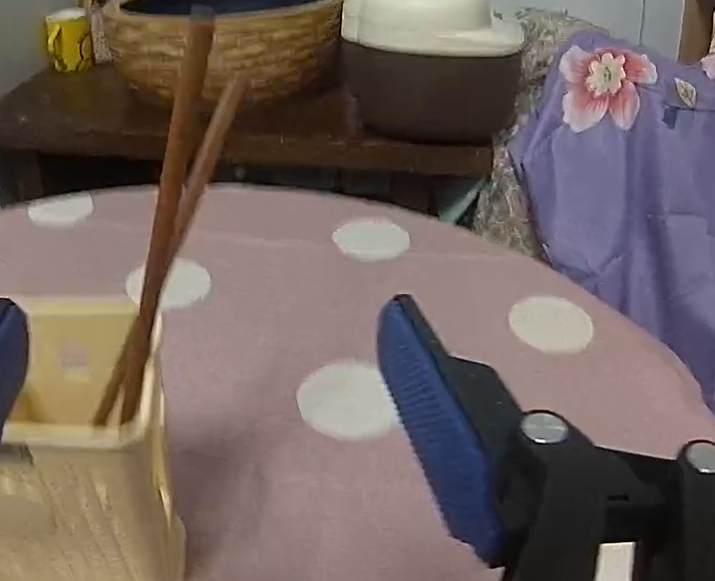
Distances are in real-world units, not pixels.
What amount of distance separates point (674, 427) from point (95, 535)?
0.365 m

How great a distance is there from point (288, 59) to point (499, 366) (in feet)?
1.764

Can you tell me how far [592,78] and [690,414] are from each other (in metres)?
0.477

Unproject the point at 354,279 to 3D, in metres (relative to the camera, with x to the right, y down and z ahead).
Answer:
(-0.003, -0.009, 0.522)

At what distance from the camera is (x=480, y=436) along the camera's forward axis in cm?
9.1

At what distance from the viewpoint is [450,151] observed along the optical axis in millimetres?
755

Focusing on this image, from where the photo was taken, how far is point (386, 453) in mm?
375

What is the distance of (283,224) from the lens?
0.585 metres

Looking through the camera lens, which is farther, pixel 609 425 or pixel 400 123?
pixel 400 123

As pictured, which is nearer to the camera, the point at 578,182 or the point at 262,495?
the point at 262,495

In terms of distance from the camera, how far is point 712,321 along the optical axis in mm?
693

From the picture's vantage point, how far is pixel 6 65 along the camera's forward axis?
878 millimetres

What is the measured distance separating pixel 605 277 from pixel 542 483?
71.0 centimetres

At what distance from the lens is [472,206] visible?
81.2 cm

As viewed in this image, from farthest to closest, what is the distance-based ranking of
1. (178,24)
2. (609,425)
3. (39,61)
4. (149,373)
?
(39,61) > (178,24) > (609,425) > (149,373)

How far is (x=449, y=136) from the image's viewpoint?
2.433 ft

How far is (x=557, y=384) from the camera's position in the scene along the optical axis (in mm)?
426

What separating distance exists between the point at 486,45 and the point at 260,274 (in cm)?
37.9

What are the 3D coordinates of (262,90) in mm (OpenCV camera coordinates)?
(-126, -273, 798)

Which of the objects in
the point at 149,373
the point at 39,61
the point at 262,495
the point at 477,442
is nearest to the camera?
the point at 477,442

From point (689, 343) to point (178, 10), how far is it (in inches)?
37.36

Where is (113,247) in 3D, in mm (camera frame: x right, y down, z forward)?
(-224, -36, 535)

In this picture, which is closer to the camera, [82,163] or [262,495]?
[262,495]
